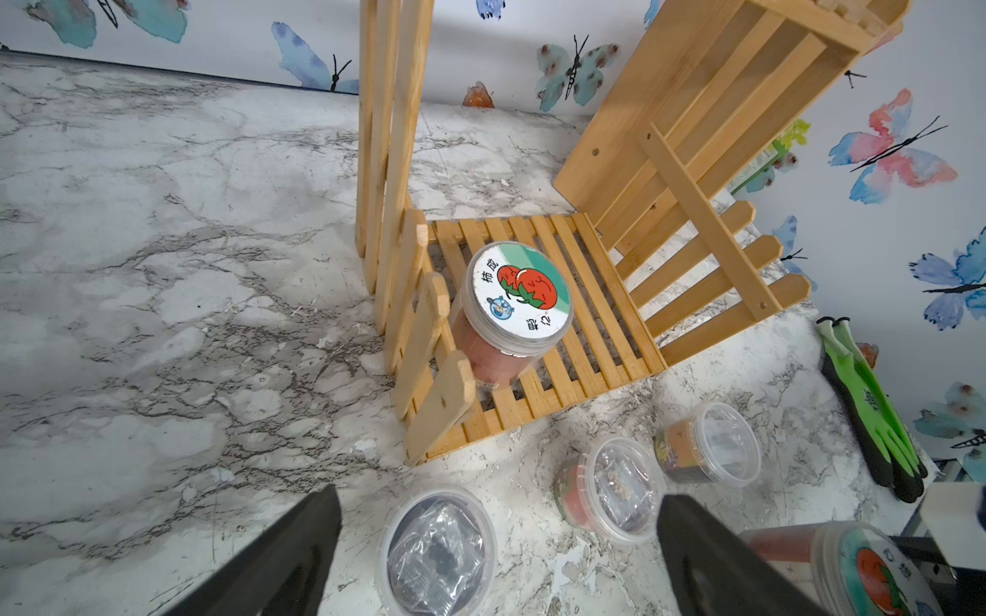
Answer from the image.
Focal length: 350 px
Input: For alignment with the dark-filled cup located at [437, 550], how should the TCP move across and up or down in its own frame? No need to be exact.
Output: left 3 cm / down 11 cm
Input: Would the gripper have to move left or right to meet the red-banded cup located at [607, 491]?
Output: right
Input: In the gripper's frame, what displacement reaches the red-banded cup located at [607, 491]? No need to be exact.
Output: right 8 cm / down 13 cm / forward 11 cm
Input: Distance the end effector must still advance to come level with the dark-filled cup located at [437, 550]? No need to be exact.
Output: about 6 cm
